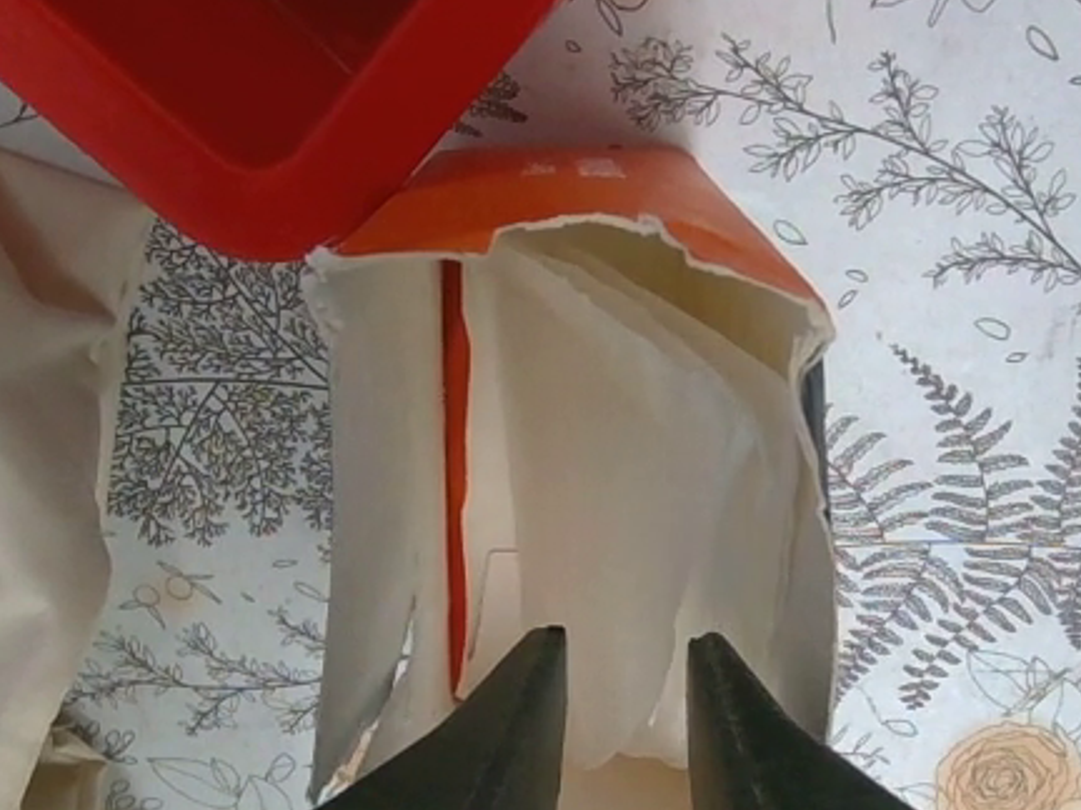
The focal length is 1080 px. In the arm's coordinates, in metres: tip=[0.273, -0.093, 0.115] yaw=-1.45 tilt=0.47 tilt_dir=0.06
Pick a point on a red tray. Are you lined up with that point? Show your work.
Red tray: at (258, 46)
Spot straight below the gripper: (619, 408)
Offset right in the image ≈ -0.064 m
Offset up in the image ≈ 0.078 m
Image right, in the arm's axes = (cos(yaw), sin(yaw)) = (cos(-1.45), sin(-1.45)) = (0.121, -0.993)
Image up, in the arm's axes = (-sin(yaw), cos(yaw)) = (0.993, 0.121)
Move = offset right × image right + offset up × image up = -0.064 × (0.121, -0.993) + 0.078 × (0.993, 0.121) = (0.070, 0.073) m
Goal = tip + move = (0.273, -0.093) + (0.070, 0.073) = (0.343, -0.020) m
Length of the move = √(0.070² + 0.073²) = 0.101 m
Lined up (within 0.02 m)? 0.101 ≥ 0.02, so no
